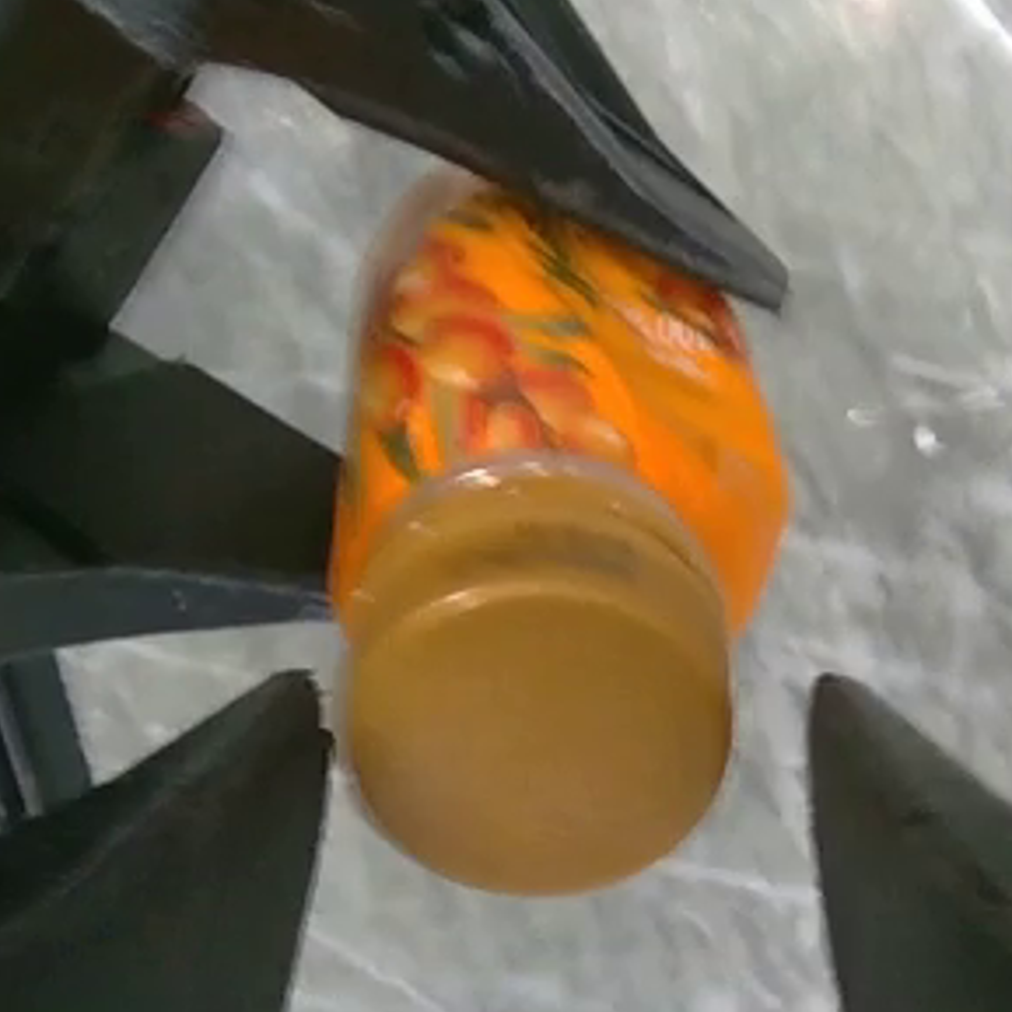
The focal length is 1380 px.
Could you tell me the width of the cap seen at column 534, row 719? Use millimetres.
37 millimetres
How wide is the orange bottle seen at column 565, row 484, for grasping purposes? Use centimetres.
5 centimetres
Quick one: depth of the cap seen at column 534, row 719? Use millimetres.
133 millimetres
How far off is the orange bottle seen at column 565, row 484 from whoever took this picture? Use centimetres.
14 centimetres
